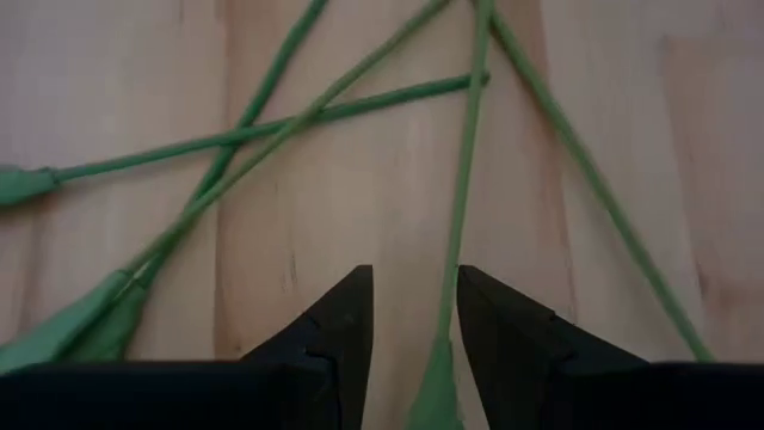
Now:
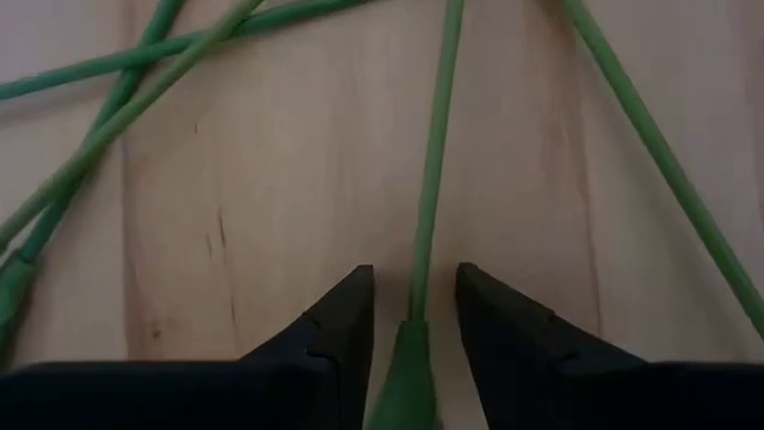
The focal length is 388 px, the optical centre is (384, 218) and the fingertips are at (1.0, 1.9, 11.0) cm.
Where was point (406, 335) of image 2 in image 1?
[435, 353]
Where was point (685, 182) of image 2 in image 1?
[637, 236]
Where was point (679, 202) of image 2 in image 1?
[634, 258]
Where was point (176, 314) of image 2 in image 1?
[253, 333]
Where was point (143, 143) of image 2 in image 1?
[235, 201]
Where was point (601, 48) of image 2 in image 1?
[569, 133]
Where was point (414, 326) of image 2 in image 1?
[442, 345]
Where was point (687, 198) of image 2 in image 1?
[639, 251]
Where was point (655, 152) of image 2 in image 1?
[614, 212]
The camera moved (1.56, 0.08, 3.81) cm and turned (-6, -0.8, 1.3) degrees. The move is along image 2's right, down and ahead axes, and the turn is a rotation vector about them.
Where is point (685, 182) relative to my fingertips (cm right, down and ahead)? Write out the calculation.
Same point in image 1: (637, 236)
Lens distortion: small
With the camera's turn undone = (637, 236) rotated by (6, 0.8, -1.3) degrees = (645, 189)
Shift in x = 645 - 685 = -40 px
Pixels from centre = 645 - 384 = 261 px
Depth = (focal length · move right - pixels from centre · move ahead) / shift = (388 · 1.56 - 261 · 3.81) / (-40) = (605.28 - 994.41) / (-40) = -389.13 / (-40) = 9.7 cm
Right of the camera ≈ 7.7 cm
Down from the camera ≈ -0.9 cm
From the fingertips = (right, down, depth) - fingertips = (7.7, -0.9, 9.7) - (1.0, 1.9, 11.0) = (6.7, -2.8, -1.3) cm
Between the fingers? no
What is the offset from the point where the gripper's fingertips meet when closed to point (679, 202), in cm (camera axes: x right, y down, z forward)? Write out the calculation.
Same point in image 1: (634, 258)
Lens distortion: small
With the camera's turn undone = (634, 258) rotated by (6, 0.8, -1.3) degrees = (641, 212)
Shift in x = 641 - 679 = -38 px
Pixels from centre = 641 - 384 = 257 px
Depth = (focal length · move right - pixels from centre · move ahead) / shift = (388 · 1.56 - 257 · 3.81) / (-38) = (605.28 - 979.17) / (-38) = -373.89 / (-38) = 9.8 cm
Right of the camera = (x - centre x) · depth / focal length = (679 - 384) · 9.8 / 388 = 7.5 cm
Down from the camera = (y - centre y) · depth / focal length = (202 - 218) · 9.8 / 388 = -0.4 cm
From the fingertips = (right, down, depth) - fingertips = (7.5, -0.4, 9.8) - (1.0, 1.9, 11.0) = (6.5, -2.3, -1.2) cm
Between the fingers? no
